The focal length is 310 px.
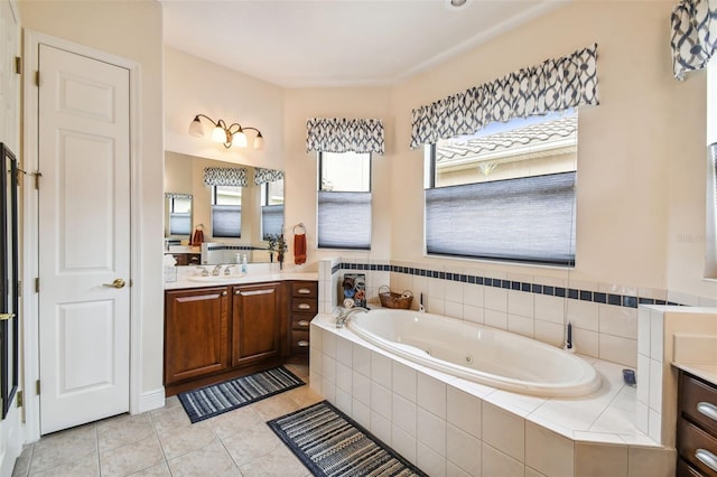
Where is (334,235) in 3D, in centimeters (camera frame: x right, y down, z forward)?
(-26, -3, 336)

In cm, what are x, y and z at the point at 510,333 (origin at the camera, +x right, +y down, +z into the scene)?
(112, 70, 231)

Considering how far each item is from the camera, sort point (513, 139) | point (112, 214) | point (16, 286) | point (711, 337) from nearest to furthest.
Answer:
point (711, 337) → point (16, 286) → point (112, 214) → point (513, 139)

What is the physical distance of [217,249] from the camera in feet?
10.0

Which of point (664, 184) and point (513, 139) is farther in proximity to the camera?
point (513, 139)

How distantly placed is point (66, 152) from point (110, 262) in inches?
28.1

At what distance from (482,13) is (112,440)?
3700 millimetres

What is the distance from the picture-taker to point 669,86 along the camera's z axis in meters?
1.72

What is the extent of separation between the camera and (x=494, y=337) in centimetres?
234

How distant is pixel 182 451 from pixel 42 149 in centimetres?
195

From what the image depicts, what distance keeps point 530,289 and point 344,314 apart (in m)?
1.44

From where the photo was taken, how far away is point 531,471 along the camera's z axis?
4.30ft

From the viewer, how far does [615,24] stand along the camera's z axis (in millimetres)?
1899

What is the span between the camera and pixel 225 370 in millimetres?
2607

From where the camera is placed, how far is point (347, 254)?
3.34 metres

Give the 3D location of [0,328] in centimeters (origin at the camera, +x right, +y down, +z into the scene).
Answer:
(-159, 40, 139)

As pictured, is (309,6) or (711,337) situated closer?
(711,337)

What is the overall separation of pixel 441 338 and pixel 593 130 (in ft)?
6.06

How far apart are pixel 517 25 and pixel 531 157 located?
0.98 metres

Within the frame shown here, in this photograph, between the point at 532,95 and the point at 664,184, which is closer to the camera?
the point at 664,184

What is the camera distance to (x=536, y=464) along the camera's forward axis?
130 cm

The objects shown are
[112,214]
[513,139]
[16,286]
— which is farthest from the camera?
[513,139]

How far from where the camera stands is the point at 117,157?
6.78 feet
